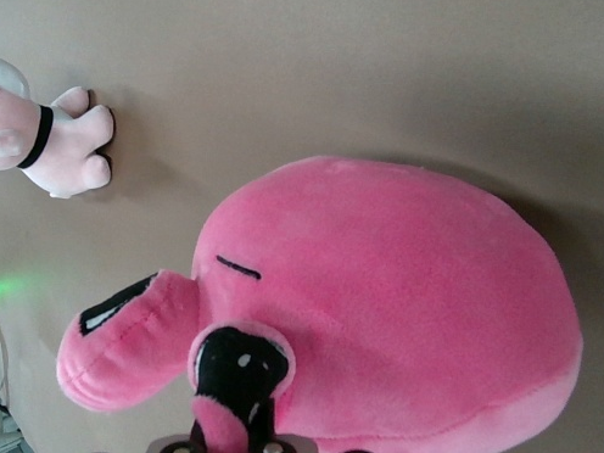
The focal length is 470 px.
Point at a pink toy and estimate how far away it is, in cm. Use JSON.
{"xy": [414, 309], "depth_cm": 17.0}
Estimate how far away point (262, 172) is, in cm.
38.6
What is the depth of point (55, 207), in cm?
67.6
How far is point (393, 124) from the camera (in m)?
0.301
